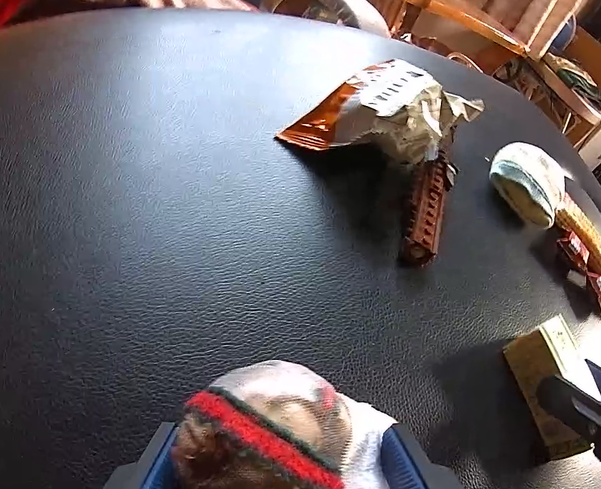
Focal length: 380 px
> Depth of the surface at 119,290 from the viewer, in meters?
The camera is 0.142 meters from the surface at 119,290.
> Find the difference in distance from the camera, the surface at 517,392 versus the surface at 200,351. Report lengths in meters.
Depth difference is 0.036 meters.
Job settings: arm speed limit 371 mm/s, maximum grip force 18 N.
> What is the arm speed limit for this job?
371 mm/s
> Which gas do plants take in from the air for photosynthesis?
Plants take in carbon dioxide for photosynthesis.
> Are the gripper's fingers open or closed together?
Open, fingers apart
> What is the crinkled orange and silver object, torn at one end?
A snack wrapper
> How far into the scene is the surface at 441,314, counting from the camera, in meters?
0.187 meters, roughly.
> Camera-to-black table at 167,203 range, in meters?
Approximately 0.175 meters.
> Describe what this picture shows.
A gripper is at a rolled-up striped sock on a black leather-textured surface, with a brown bar in a torn wrapper, another rolled-up fabric bundle and a yellow box nearby.
